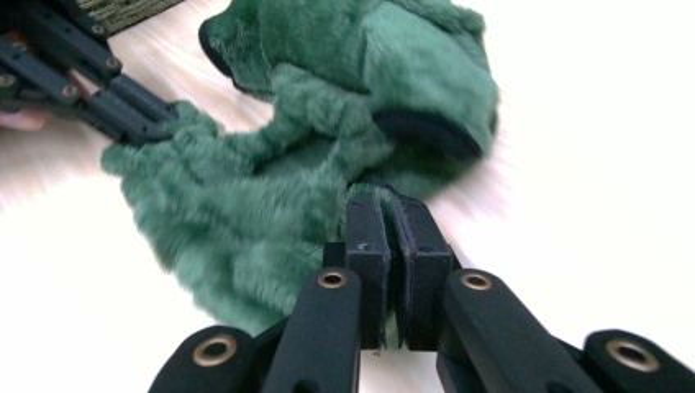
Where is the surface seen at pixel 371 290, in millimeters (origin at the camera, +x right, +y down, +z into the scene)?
(5, 20, 77)

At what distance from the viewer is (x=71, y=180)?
0.21 metres

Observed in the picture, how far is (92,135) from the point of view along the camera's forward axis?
0.23 meters

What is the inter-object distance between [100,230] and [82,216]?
0.67 inches

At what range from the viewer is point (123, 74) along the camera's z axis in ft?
0.65

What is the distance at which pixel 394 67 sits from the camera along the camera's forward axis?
132 mm

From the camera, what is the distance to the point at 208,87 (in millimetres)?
241

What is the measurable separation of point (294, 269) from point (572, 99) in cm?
18.4

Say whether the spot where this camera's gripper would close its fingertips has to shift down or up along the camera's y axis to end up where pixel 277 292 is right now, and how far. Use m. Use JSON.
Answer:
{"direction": "down", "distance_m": 0.025}

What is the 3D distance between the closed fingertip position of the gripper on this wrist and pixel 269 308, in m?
0.05

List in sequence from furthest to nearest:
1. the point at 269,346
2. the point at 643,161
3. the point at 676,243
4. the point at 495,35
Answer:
the point at 495,35 > the point at 643,161 > the point at 676,243 > the point at 269,346

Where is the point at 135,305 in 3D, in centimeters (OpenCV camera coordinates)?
(-9.9, 5.1, 16.6)

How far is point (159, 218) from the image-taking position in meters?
0.16

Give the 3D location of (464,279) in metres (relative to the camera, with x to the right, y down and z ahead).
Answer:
(0.023, 0.016, 0.070)

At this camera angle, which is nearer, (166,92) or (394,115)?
(394,115)

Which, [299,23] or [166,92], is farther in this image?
[166,92]

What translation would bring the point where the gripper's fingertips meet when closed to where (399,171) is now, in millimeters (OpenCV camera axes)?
(17, -21, 59)

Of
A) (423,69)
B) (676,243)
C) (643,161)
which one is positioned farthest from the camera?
(643,161)

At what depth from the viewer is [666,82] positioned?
0.20 meters

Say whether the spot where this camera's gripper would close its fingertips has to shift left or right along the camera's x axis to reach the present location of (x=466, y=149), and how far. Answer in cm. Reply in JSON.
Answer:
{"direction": "right", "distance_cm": 3.9}

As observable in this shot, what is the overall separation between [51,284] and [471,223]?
20.9 cm

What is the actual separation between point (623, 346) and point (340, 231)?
104 millimetres

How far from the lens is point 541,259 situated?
6.14 inches

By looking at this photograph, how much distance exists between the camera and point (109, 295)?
6.67 inches

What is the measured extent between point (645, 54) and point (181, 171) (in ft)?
0.90

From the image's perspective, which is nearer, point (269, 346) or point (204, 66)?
point (269, 346)

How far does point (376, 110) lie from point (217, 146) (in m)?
0.09
